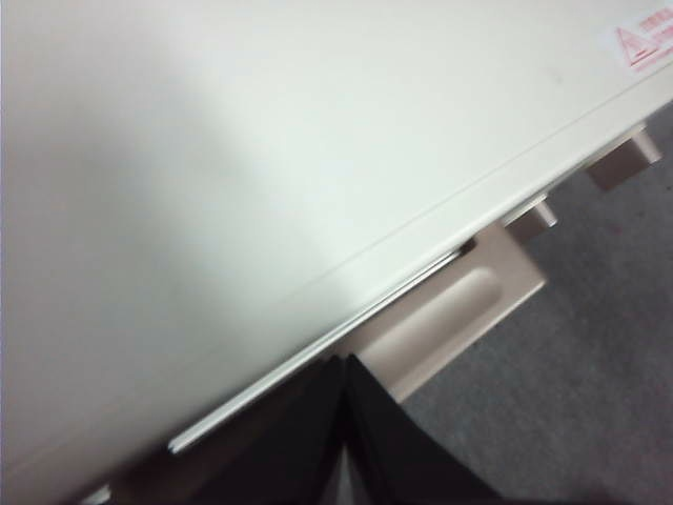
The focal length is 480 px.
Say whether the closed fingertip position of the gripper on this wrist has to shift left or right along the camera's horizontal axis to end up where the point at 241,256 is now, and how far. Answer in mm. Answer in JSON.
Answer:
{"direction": "left", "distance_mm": 24}

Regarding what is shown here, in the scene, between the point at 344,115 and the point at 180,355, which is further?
the point at 344,115

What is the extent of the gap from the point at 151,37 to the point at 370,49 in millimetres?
55

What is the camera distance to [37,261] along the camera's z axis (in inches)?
3.82

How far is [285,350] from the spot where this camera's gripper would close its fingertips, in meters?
0.023

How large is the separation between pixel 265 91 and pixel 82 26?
0.043 meters

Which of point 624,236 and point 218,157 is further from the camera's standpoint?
point 624,236

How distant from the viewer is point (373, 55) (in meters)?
0.129

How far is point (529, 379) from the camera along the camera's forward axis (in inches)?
14.19

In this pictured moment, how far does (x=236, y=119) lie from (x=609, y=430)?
1.222 feet

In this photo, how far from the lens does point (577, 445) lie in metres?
0.350

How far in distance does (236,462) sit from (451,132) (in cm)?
9.6

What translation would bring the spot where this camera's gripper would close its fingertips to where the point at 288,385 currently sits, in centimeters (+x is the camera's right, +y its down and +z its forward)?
(-1.6, 0.6, 0.5)

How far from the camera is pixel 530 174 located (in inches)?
5.16

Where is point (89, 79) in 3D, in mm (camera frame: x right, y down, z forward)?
(-57, -39, 107)

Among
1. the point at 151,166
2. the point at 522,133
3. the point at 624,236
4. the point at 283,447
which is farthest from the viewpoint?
the point at 624,236

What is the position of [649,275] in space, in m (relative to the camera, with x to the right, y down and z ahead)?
(0.270, 0.019, 0.425)

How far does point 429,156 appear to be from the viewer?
0.126 m

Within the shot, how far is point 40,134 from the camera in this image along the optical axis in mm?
102

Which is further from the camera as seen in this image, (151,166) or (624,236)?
(624,236)

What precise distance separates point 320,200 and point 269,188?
12 mm

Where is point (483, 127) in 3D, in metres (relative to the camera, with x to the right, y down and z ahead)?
(0.038, -0.034, 0.132)

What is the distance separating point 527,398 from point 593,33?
0.275 meters

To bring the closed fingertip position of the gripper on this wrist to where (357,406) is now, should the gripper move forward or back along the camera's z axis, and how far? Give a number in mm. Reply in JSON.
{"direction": "back", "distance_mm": 31}

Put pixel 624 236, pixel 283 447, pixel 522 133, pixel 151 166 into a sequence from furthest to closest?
pixel 624 236 → pixel 522 133 → pixel 151 166 → pixel 283 447

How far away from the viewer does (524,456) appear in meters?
0.338

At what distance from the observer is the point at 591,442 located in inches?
13.93
